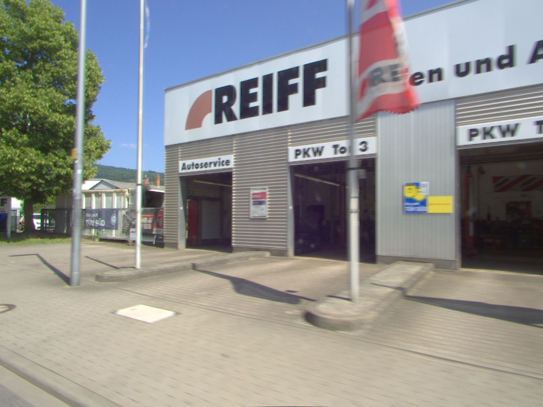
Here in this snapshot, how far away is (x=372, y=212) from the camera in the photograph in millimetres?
18664

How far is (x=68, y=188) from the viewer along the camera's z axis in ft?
55.5

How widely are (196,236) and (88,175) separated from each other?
637 cm

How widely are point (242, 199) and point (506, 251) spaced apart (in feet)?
38.0

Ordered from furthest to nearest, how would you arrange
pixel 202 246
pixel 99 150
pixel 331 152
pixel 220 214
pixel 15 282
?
1. pixel 99 150
2. pixel 220 214
3. pixel 202 246
4. pixel 331 152
5. pixel 15 282

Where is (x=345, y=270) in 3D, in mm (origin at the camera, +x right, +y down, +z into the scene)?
(1892, 1643, 8358)

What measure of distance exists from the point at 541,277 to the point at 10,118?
21.1 metres

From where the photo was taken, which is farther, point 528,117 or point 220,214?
point 220,214

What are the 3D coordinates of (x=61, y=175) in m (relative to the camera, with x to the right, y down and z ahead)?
(-10.01, -1.27, 16.55)

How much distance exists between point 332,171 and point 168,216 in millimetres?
8238

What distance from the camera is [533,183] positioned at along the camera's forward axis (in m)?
14.6

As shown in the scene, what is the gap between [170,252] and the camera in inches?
503

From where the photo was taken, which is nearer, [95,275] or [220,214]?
[95,275]

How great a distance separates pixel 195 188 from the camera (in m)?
16.0

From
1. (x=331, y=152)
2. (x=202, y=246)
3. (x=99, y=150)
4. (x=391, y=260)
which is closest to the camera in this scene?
(x=391, y=260)

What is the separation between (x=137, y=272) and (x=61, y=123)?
12200mm

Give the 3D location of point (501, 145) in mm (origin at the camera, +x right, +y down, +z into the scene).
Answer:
(5500, -1329, 7696)

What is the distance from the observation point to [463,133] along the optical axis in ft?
27.0

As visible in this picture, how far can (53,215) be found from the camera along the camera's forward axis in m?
21.1

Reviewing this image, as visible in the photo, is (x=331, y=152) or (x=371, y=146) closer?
(x=371, y=146)

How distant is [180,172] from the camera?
14.2 metres

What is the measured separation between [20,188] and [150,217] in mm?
5628

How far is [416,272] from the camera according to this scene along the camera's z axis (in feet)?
24.0
